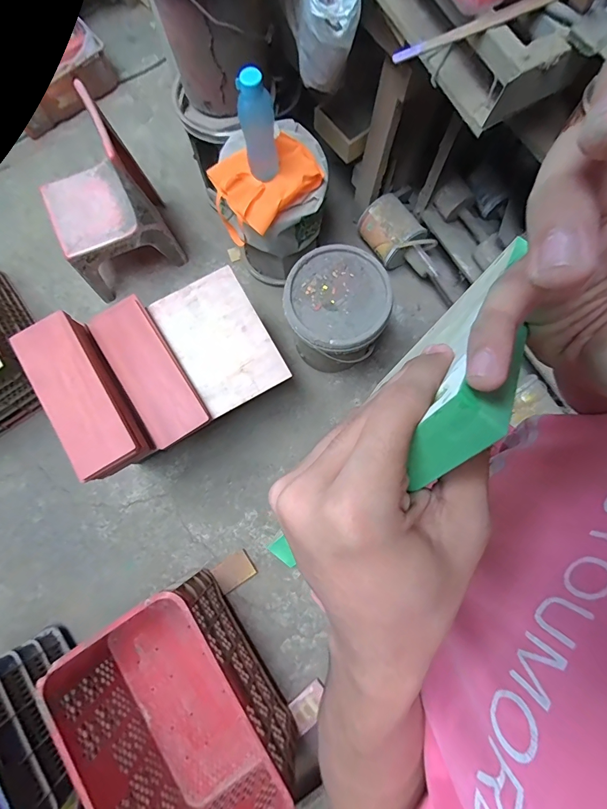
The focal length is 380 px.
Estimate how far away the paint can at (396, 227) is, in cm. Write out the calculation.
Opposite edges: (361, 215), (403, 262)
True span ≈ 23.7 cm
Span in the image = √((403 - 361)² + (262 - 215)²) = 63 px
Depth = focal length · true span / span in the image = 380 · 23.7 / 63 = 143.0 cm
